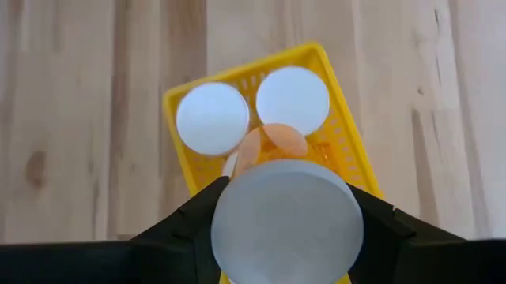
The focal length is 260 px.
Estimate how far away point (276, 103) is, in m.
0.16
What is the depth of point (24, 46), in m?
0.24
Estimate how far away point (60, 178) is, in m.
0.22
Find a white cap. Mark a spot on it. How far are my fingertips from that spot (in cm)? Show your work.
Where the fingertips would meet: at (282, 186), depth ~ 10.9 cm
White cap: at (286, 223), depth ~ 7.2 cm
Ahead = object depth - fingertip depth = 7.2 - 10.9 = -3.7 cm
Right of the fingertips ~ -0.2 cm
Down from the fingertips ~ 0.4 cm
Total distance = sqrt(ahead**2 + right**2 + down**2) = sqrt((-3.7)**2 + (-0.2)**2 + 0.4**2) = 3.7 cm
